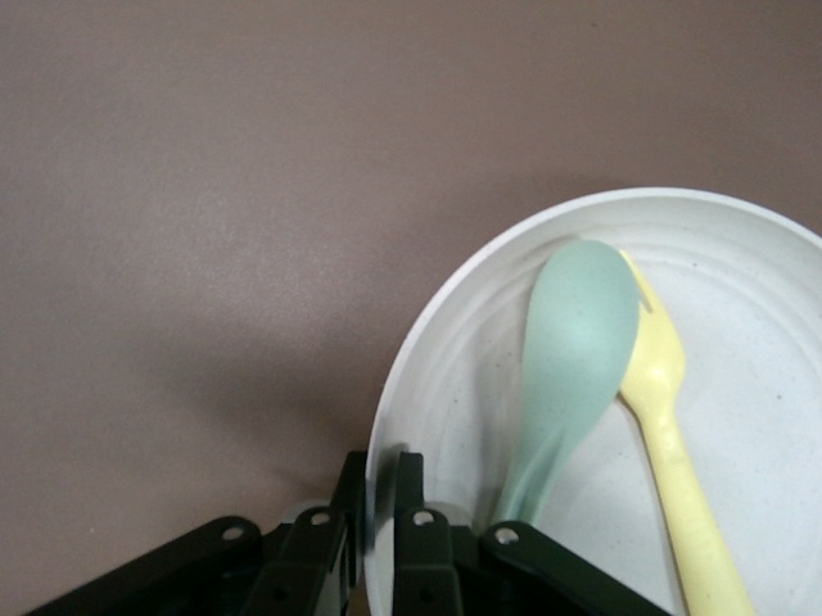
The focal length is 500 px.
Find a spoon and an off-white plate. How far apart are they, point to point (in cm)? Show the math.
Spoon: at (583, 308), depth ≈ 16.0 cm
Off-white plate: at (735, 270), depth ≈ 17.5 cm
Gap across the image ≈ 6.1 cm
Depth gap = 17.5 - 16.0 = 1.5 cm
Total distance = √(gap across the image² + depth gap²) = √(6.1² + 1.5²) = 6.3 cm
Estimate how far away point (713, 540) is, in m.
0.17
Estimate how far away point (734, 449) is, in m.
0.18
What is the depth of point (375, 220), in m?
0.18
